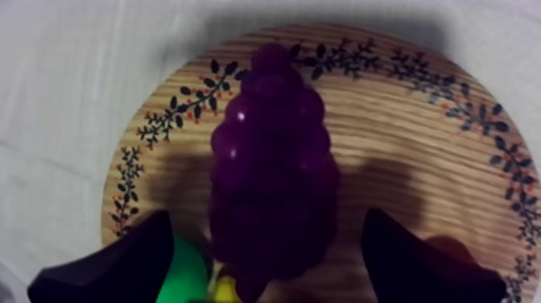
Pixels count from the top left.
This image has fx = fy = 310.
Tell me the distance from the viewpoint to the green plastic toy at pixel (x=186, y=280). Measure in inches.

6.1 inches

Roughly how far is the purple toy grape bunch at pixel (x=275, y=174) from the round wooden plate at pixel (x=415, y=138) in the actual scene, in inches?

3.1 inches

